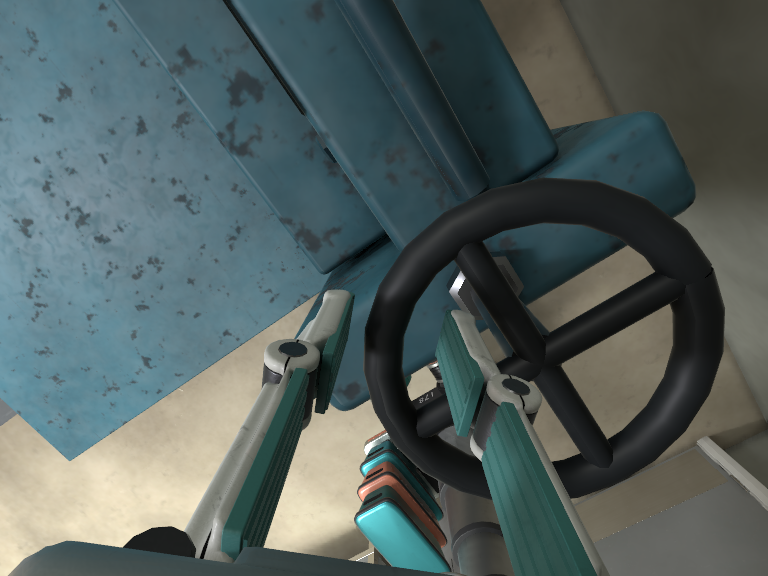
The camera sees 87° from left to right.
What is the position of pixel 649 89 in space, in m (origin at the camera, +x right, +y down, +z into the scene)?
(0.814, -0.609, 1.239)

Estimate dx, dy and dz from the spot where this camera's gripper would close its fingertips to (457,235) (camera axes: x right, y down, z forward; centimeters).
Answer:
(2.3, -4.3, -1.3)

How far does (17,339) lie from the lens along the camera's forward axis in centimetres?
88.7

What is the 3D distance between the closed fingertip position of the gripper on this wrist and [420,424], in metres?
0.045

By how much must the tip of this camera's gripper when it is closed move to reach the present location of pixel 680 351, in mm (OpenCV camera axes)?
(125, 5, 7)

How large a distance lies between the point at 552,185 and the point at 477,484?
0.460 feet

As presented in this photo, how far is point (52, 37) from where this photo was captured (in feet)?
2.330

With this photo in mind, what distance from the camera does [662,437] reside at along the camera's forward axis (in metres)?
0.183

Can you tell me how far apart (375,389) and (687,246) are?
13.8 cm

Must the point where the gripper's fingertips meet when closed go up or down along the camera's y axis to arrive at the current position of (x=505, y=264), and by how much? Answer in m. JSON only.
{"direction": "up", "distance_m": 0.039}

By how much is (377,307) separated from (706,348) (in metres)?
0.139

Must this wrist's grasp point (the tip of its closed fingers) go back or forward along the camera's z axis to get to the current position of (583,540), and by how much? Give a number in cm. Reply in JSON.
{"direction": "back", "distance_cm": 9.2}

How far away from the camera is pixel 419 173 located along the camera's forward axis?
29.4cm

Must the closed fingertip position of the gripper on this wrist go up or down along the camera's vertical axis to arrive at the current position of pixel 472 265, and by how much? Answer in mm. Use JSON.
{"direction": "up", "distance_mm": 32}

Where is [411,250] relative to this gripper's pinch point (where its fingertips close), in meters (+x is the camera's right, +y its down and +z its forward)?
(0.006, -0.038, -0.008)

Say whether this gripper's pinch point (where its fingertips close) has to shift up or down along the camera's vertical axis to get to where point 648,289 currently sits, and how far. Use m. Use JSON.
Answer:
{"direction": "up", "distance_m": 0.022}

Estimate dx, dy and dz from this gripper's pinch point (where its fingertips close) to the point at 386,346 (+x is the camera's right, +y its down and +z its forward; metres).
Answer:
(-0.004, 0.002, 0.002)

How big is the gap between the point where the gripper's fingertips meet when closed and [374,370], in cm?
1.7

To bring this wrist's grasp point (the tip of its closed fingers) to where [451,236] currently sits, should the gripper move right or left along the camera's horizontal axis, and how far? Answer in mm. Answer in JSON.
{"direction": "right", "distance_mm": 21}

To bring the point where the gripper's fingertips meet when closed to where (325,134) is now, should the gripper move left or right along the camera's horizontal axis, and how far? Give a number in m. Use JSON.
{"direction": "left", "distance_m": 0.047}
